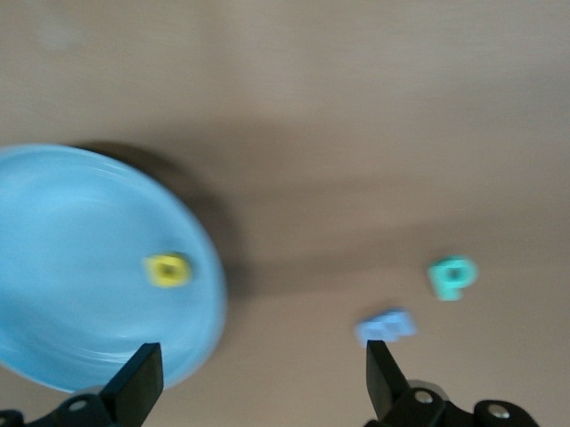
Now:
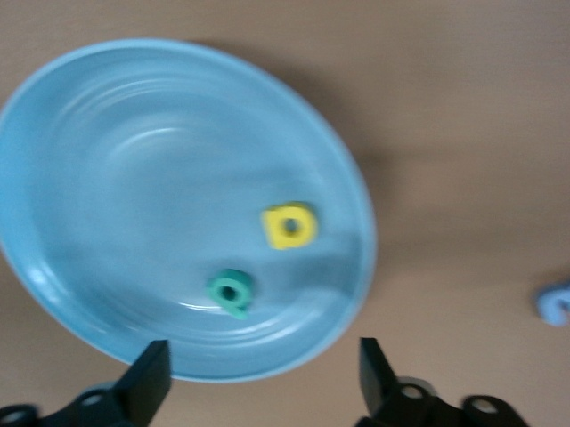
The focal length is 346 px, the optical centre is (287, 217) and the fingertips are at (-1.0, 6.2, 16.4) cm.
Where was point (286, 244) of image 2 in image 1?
[166, 283]
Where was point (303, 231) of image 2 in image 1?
[178, 274]
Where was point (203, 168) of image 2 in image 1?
[104, 229]
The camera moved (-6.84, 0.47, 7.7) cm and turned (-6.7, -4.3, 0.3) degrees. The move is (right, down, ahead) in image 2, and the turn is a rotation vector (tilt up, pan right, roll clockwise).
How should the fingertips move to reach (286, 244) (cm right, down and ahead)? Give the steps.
Same point in image 1: (166, 283)
Lens distortion: small
With the camera's turn undone = (166, 283) rotated by (6.7, 4.3, -0.3) degrees = (196, 241)
Disparity in x = 196 − 286 = -90 px
Pixels from centre = 196 − 287 = -91 px
Depth = (focal length × move right − pixels from centre × move ahead) ÷ disparity = (346 × (-6.84) − (-91) × 7.7) ÷ (-90) = (-2366.64 − (-700.7)) ÷ (-90) = -1665.94 ÷ (-90) = 18.5 cm
Right of the camera = (x − centre x) × depth ÷ focal length = (286 − 287) × 18.5 ÷ 346 = -0.1 cm
Down from the camera = (y − centre y) × depth ÷ focal length = (244 − 217) × 18.5 ÷ 346 = 1.4 cm
From the fingertips = (right, down, depth) − fingertips = (-0.1, 1.4, 18.5) − (-1.0, 6.2, 16.4) = (0.9, -4.8, 2.1) cm
Between the fingers? no
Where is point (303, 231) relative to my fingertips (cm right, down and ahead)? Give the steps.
Same point in image 1: (178, 274)
Lens distortion: small
With the camera's turn undone = (178, 274) rotated by (6.7, 4.3, -0.3) degrees = (207, 233)
Disparity in x = 207 − 303 = -96 px
Pixels from centre = 207 − 287 = -80 px
Depth = (focal length × move right − pixels from centre × move ahead) ÷ disparity = (346 × (-6.84) − (-80) × 7.7) ÷ (-96) = (-2366.64 − (-616)) ÷ (-96) = -1750.64 ÷ (-96) = 18.2 cm
Right of the camera = (x − centre x) × depth ÷ focal length = (303 − 287) × 18.2 ÷ 346 = 0.8 cm
Down from the camera = (y − centre y) × depth ÷ focal length = (231 − 217) × 18.2 ÷ 346 = 0.7 cm
From the fingertips = (right, down, depth) − fingertips = (0.8, 0.7, 18.2) − (-1.0, 6.2, 16.4) = (1.8, -5.5, 1.8) cm
Between the fingers? no
